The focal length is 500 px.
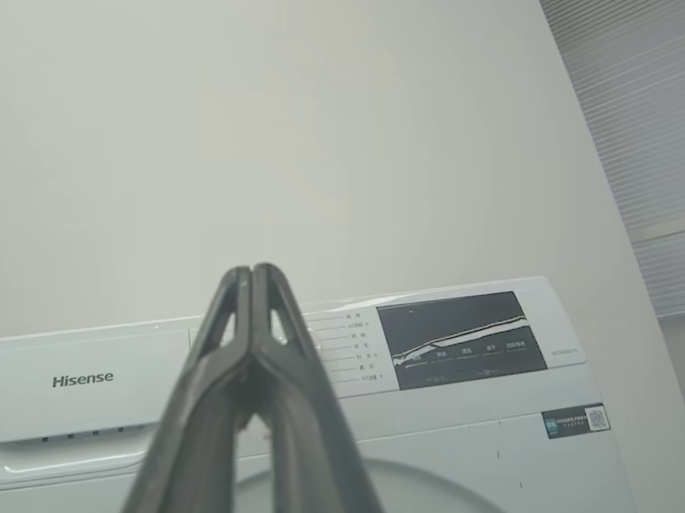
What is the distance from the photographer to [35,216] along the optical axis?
988 millimetres

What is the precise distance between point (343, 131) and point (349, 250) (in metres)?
0.297

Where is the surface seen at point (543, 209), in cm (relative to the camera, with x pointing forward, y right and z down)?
(129.6, 48.0, -11.4)

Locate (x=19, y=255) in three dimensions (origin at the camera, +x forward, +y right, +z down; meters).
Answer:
(0.958, -0.672, 0.000)

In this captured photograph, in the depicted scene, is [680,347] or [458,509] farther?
[680,347]

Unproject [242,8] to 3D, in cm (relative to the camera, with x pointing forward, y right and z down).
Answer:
(124.5, -25.4, -63.4)

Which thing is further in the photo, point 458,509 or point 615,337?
point 615,337

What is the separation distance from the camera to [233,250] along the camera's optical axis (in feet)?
3.503

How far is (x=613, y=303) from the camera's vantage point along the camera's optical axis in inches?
50.58

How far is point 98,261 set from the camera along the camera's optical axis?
3.267 ft

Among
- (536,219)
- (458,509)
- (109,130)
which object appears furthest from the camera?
(536,219)

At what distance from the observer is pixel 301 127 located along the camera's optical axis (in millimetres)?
1190

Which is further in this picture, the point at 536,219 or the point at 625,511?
the point at 536,219

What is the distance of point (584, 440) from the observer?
529 mm

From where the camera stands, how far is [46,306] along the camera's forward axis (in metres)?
0.945

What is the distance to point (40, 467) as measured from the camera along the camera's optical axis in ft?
1.317

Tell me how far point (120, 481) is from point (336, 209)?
2.699 ft

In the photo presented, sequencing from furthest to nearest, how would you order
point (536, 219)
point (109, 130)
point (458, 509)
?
point (536, 219), point (109, 130), point (458, 509)

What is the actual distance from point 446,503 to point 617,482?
0.559 feet

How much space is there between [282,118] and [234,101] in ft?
0.400

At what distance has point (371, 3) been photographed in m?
1.342

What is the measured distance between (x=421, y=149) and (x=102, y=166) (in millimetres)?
750

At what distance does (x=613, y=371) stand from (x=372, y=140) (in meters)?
0.762
